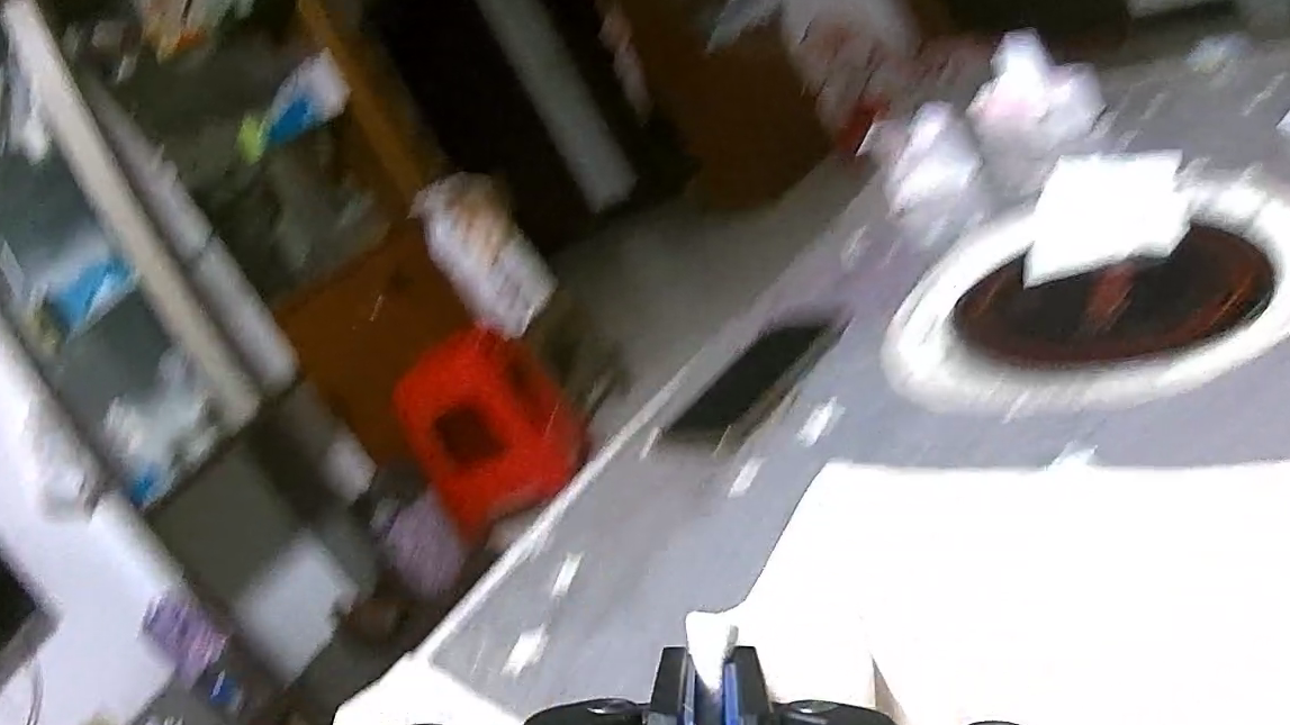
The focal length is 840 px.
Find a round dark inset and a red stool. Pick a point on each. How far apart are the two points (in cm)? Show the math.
Round dark inset: at (1138, 308), depth ≈ 43.7 cm
Red stool: at (488, 425), depth ≈ 203.8 cm
Difference in the image plane ≈ 79.2 cm
Depth difference = 203.8 - 43.7 = 160.1 cm
Straight-line distance = √(difference in the image plane² + depth difference²) = √(79.2² + 160.1²) = 178.6 cm
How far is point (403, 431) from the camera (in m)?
2.143
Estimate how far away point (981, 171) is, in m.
0.764
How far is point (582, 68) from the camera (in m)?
4.465
